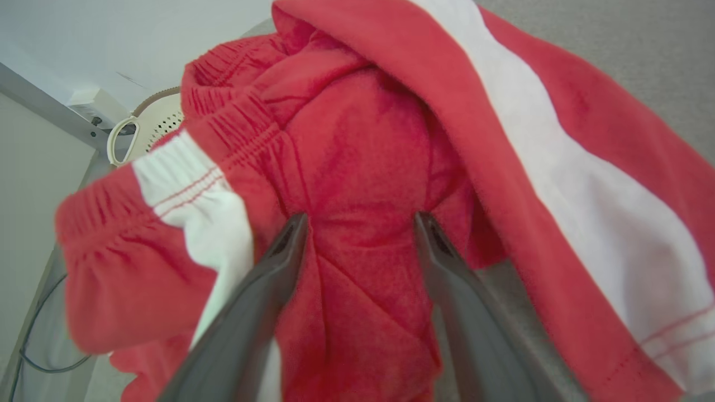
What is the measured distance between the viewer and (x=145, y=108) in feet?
1.66

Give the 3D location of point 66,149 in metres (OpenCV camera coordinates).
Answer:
(-0.632, -0.095, 0.572)

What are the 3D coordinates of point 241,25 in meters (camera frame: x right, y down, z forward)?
(-0.163, -0.247, 0.392)

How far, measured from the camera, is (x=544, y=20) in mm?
182

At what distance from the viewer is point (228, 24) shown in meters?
0.39

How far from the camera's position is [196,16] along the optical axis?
1.275ft

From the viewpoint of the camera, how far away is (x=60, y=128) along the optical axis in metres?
0.56

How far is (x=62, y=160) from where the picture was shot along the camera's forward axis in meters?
0.56

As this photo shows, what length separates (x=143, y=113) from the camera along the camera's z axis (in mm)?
509

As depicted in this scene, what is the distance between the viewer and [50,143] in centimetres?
54.1

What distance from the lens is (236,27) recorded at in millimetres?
395
